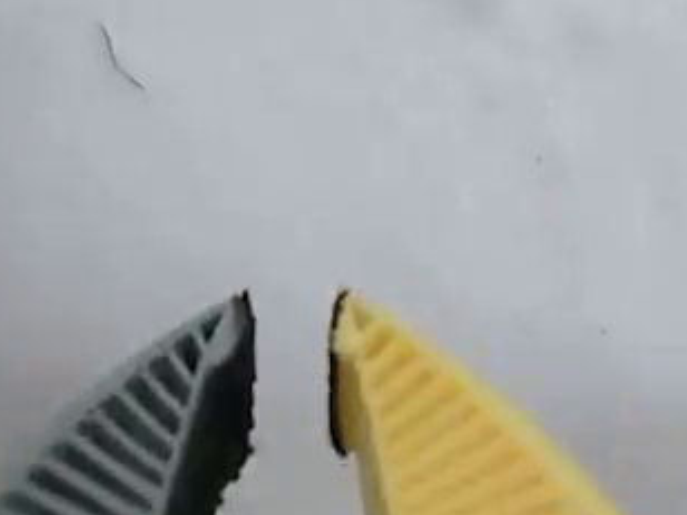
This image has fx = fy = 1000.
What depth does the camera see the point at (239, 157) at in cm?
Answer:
In this image, the depth of the point at (239, 157) is roughly 21.8 cm.
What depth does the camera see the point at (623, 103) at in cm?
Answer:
In this image, the depth of the point at (623, 103) is roughly 20.9 cm.
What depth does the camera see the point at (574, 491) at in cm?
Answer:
In this image, the depth of the point at (574, 491) is roughly 9.9 cm.
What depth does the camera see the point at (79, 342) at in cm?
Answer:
In this image, the depth of the point at (79, 342) is roughly 23.8 cm.
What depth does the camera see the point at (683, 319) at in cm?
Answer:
In this image, the depth of the point at (683, 319) is roughly 22.8 cm.
